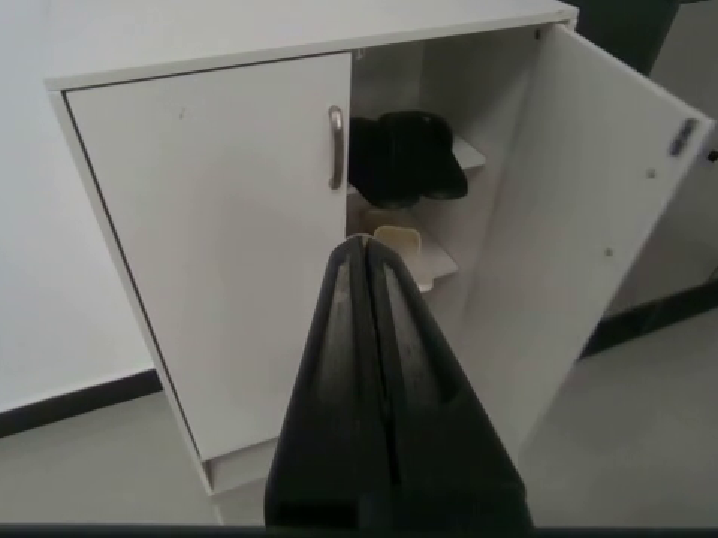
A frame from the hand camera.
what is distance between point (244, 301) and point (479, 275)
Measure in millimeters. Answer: The distance is about 420mm.
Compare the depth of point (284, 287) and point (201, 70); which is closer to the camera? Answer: Point (201, 70), by the look of it.
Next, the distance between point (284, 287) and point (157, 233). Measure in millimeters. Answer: Around 182mm, point to point.
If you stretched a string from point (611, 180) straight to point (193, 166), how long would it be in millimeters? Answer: Straight line: 447mm.
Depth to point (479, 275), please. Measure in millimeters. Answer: That's 837mm.
